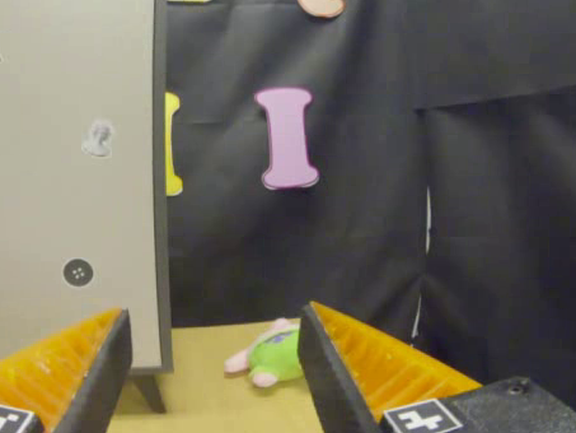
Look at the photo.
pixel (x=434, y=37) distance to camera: 112.2 centimetres
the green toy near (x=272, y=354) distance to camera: 77.1 centimetres
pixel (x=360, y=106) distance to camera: 120.0 centimetres
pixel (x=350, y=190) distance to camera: 123.4 centimetres
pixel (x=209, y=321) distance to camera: 118.8 centimetres
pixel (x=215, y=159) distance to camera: 109.5 centimetres
